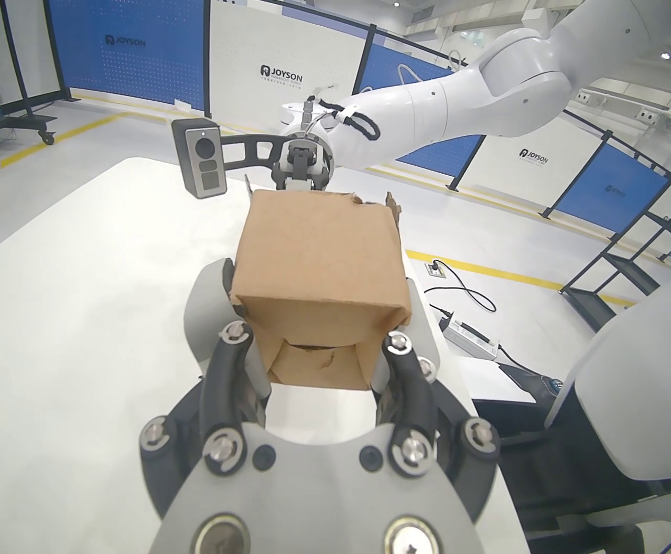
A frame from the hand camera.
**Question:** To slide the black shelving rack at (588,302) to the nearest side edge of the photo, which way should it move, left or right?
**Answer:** Right

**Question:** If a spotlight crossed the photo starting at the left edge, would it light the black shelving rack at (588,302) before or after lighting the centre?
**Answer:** After

